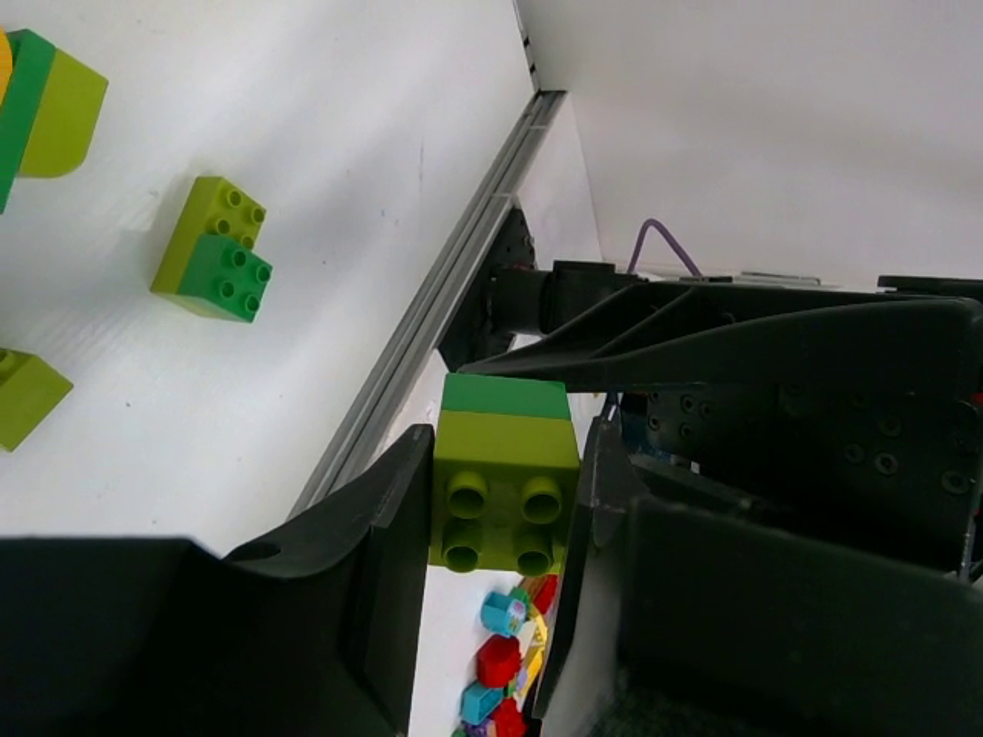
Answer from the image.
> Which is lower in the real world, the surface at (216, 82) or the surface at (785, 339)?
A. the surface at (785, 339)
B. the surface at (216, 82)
B
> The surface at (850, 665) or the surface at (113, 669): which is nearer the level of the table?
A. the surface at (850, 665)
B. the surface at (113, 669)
B
